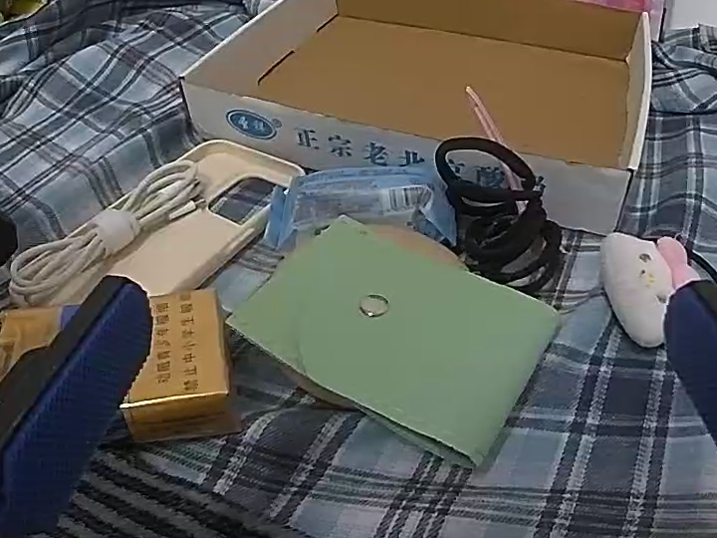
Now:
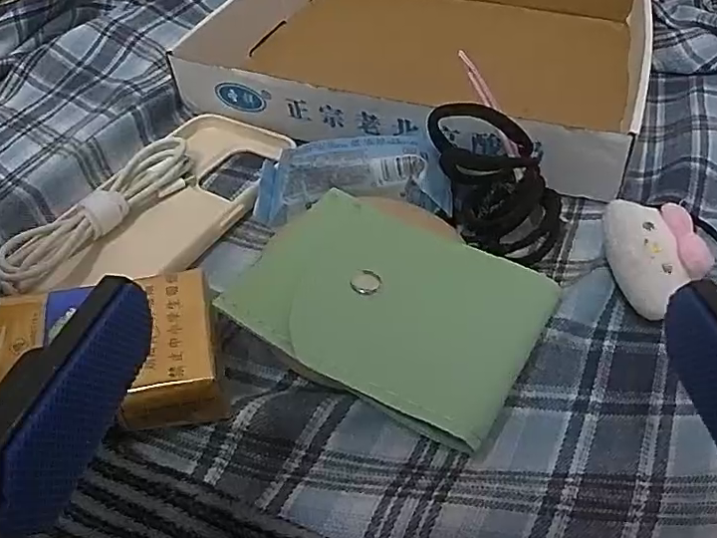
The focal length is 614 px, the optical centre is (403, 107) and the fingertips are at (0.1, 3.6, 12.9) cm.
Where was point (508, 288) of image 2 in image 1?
[509, 314]
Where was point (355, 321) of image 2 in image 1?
[361, 342]
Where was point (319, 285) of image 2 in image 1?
[326, 307]
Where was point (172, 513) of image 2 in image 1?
[183, 521]
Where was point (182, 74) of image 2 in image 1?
[193, 99]
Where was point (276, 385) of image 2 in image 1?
[284, 402]
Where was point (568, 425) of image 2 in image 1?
[565, 445]
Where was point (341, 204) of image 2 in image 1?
[348, 231]
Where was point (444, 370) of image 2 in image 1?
[448, 389]
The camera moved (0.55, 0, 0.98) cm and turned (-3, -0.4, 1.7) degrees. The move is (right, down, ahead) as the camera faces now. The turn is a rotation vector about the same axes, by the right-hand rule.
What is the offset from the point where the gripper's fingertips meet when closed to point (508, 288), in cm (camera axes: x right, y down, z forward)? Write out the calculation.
Match in image 1: (509, 314)
Lens distortion: too large to triangulate
Depth by eye ≈ 19.2 cm
Right of the camera ≈ 3.4 cm
Down from the camera ≈ 5.9 cm
Offset = (right, down, depth) − fingertips = (3.4, 5.9, 19.2) − (0.1, 3.6, 12.9) = (3.3, 2.3, 6.3) cm
If I closed now, would that point be between the fingertips? no
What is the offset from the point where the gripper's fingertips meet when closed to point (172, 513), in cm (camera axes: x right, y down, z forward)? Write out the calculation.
Match in image 1: (183, 521)
Lens distortion: too large to triangulate
Depth by eye ≈ 13.2 cm
Right of the camera ≈ -6.3 cm
Down from the camera ≈ 11.1 cm
Offset = (right, down, depth) − fingertips = (-6.3, 11.1, 13.2) − (0.1, 3.6, 12.9) = (-6.4, 7.5, 0.3) cm
If I closed now, would that point be between the fingertips? no
